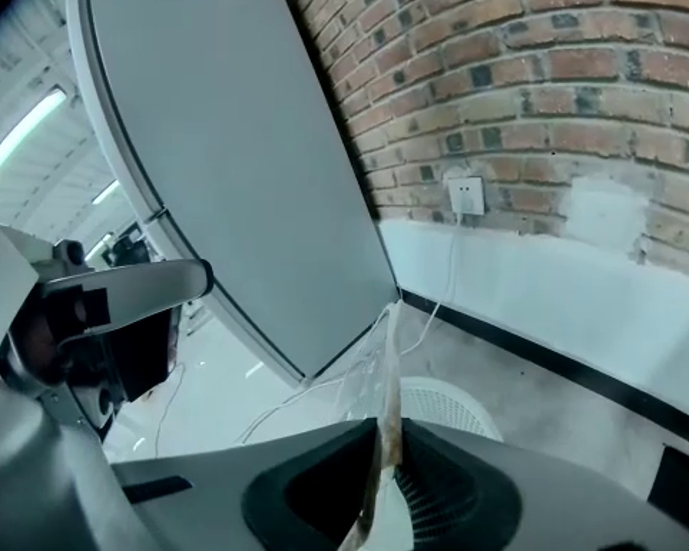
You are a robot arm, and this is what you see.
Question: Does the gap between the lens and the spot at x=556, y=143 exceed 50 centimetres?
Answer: No.

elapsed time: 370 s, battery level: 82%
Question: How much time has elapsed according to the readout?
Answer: The elapsed time is 370 seconds.

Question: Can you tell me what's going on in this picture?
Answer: A gripper holds a thin, crinkly, see-through item above a white perforated container, between a tall grey cabinet-like appliance and a brick wall.

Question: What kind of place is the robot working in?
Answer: It's an indoor corner with a brick-patterned wall above a white lower section and a pale floor.

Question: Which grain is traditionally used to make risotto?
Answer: Short-grain rice, such as arborio

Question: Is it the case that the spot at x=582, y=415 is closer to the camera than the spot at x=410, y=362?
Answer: Yes.

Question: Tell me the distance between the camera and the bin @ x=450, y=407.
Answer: About 27.6 centimetres.

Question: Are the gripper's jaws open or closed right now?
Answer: Nearly closed, pinching something thin

